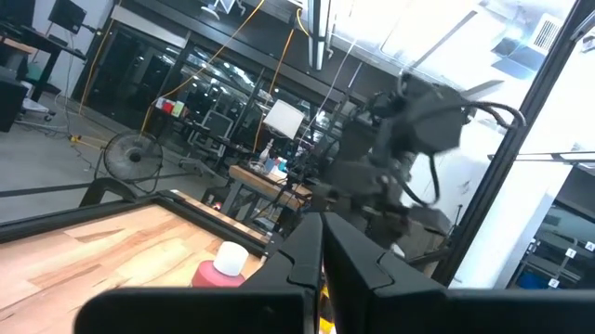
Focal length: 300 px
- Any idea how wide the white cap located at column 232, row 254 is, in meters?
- 0.026 meters
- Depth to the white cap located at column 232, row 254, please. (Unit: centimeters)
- 27.6 centimeters
